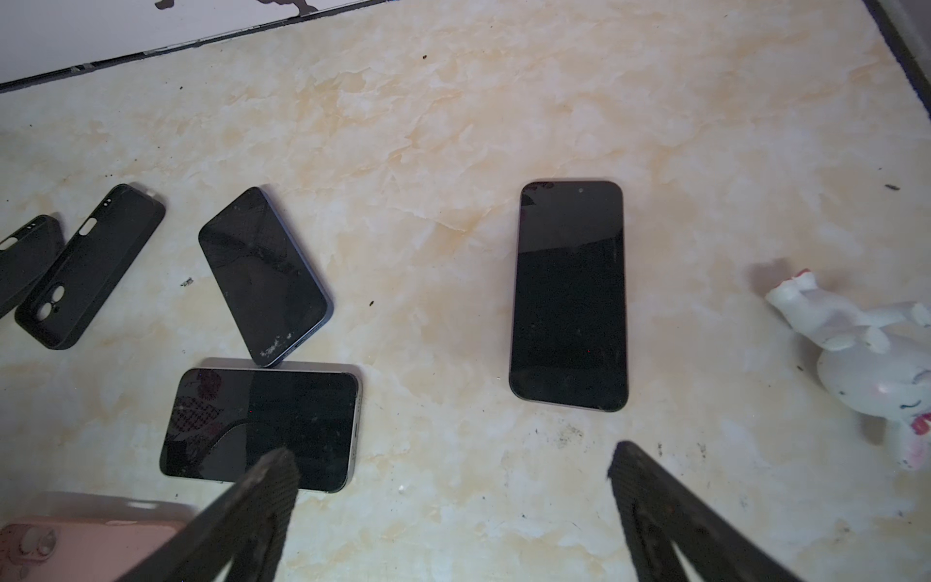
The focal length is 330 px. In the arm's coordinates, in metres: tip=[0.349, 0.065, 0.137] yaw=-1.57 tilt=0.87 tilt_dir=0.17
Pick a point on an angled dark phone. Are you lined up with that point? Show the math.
Angled dark phone: pixel (570, 308)
Spot straight below the gripper: (487, 436)
Error right in the image ≈ 0.059 m
Error up in the image ≈ 0.073 m
Image right, in the arm's axes = (cos(yaw), sin(yaw)) = (cos(-1.57), sin(-1.57)) = (0.001, -1.000)
Image up, in the arm's axes = (-sin(yaw), cos(yaw)) = (1.000, 0.001)
Move = error right × image right + error up × image up = 0.059 × (0.001, -1.000) + 0.073 × (1.000, 0.001) = (0.073, -0.059) m
Target = tip + move = (0.349, 0.065) + (0.073, -0.059) = (0.422, 0.006) m
Distance to move = √(0.073² + (-0.059)²) = 0.094 m
Lined up (within 0.02 m)? 0.094 ≥ 0.02, so no
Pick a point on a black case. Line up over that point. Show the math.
Black case: pixel (95, 259)
Spot straight below the gripper: (487, 436)
Error right in the image ≈ -0.373 m
Error up in the image ≈ 0.147 m
Image right, in the arm's axes = (cos(yaw), sin(yaw)) = (cos(-1.57), sin(-1.57)) = (0.001, -1.000)
Image up, in the arm's axes = (-sin(yaw), cos(yaw)) = (1.000, 0.001)
Move = error right × image right + error up × image up = -0.373 × (0.001, -1.000) + 0.147 × (1.000, 0.001) = (0.147, 0.373) m
Target = tip + move = (0.349, 0.065) + (0.147, 0.373) = (0.496, 0.438) m
Distance to move = √(0.147² + 0.373²) = 0.401 m
Lined up before moving (within 0.02 m)? 0.401 ≥ 0.02, so no
